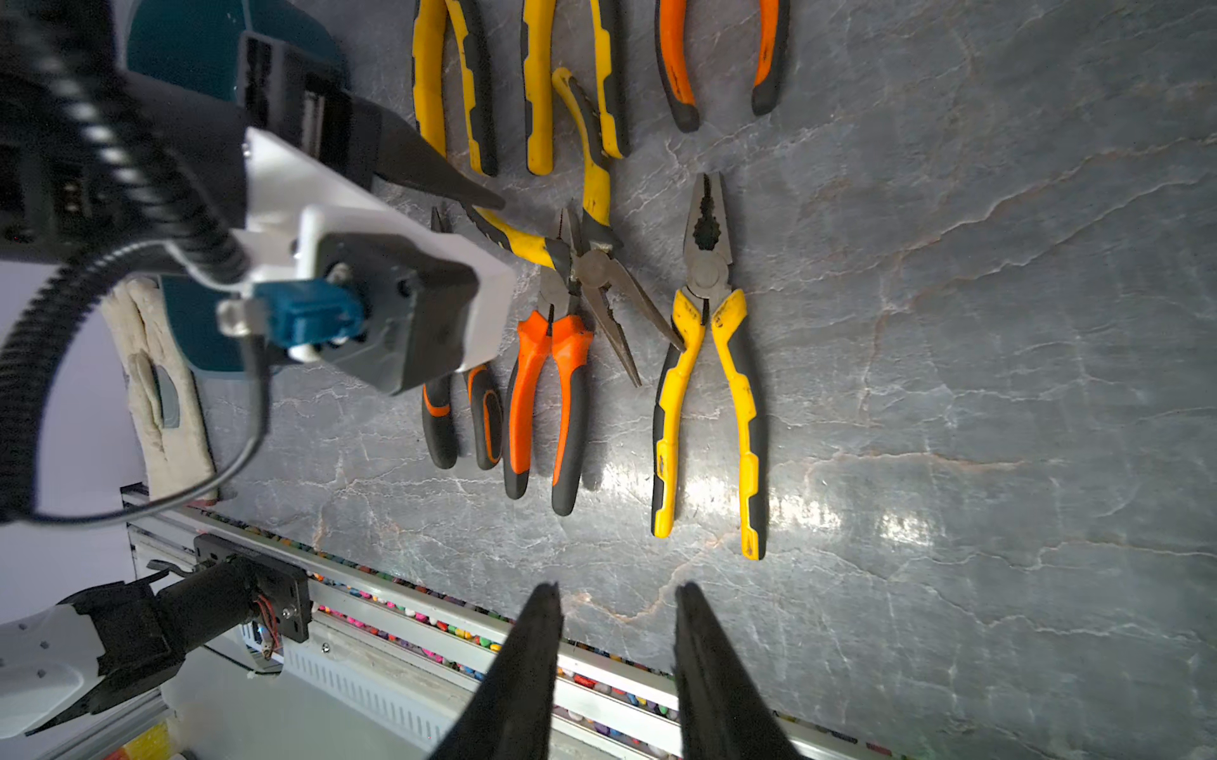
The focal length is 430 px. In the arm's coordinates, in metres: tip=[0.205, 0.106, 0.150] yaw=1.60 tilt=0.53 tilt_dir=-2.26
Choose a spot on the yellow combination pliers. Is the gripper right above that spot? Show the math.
Yellow combination pliers: pixel (745, 397)
Going straight down, the gripper lands at: (724, 439)
Offset right in the picture ≈ 0.011 m
Offset up in the picture ≈ 0.024 m
Picture right, in the arm's axes = (cos(yaw), sin(yaw)) = (cos(1.60), sin(1.60)) = (-0.029, 1.000)
Picture up, in the arm's axes = (-sin(yaw), cos(yaw)) = (-1.000, -0.029)
Move = offset right × picture right + offset up × picture up = 0.011 × (-0.029, 1.000) + 0.024 × (-1.000, -0.029) = (-0.024, 0.010) m
Goal = tip + move = (0.205, 0.106) + (-0.024, 0.010) = (0.181, 0.116) m
Distance to move = √((-0.024)² + 0.010²) = 0.026 m
Lined up (within 0.02 m)? 0.026 ≥ 0.02, so no
